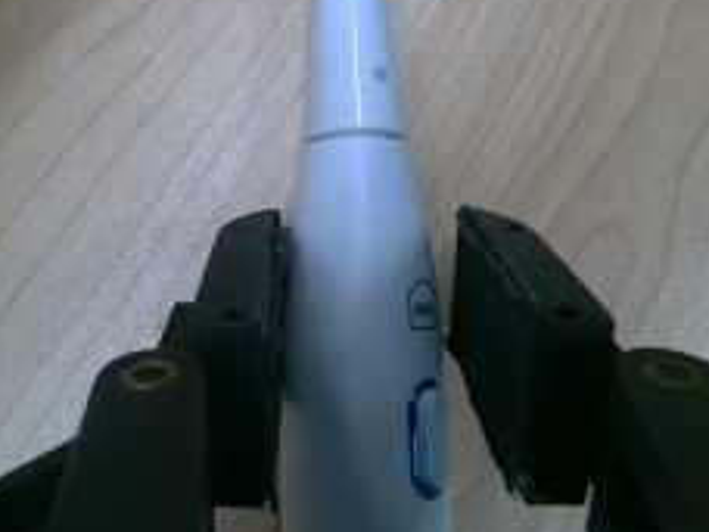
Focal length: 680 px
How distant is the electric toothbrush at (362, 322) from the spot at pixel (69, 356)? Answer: 5.6 cm.
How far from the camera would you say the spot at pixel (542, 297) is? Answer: 7.5 cm.
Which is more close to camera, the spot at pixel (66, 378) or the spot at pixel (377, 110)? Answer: The spot at pixel (377, 110).
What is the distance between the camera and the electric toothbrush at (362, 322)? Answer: 8.3 cm.
